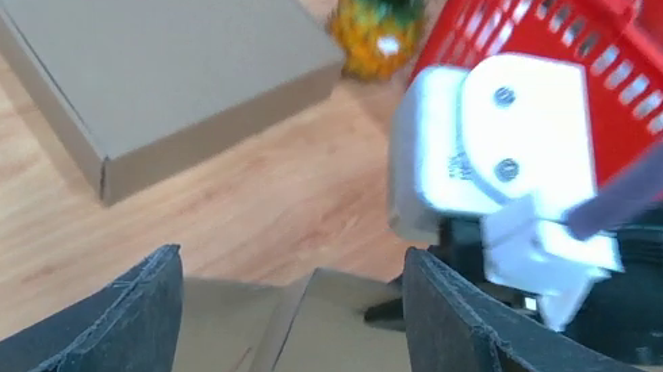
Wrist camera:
Q1. Gripper needs to go left or right to reach the box at (169,50)? Reply in plain English.
A1. The side of the gripper that the box at (169,50) is on is the left.

Q2. What is the remaining forward travel for the fingers to reach the box at (169,50)? Use cm. Round it. Reply in plain English.
A2. Measured along the approach axis, the fingertips are short of the box at (169,50) by 33cm.

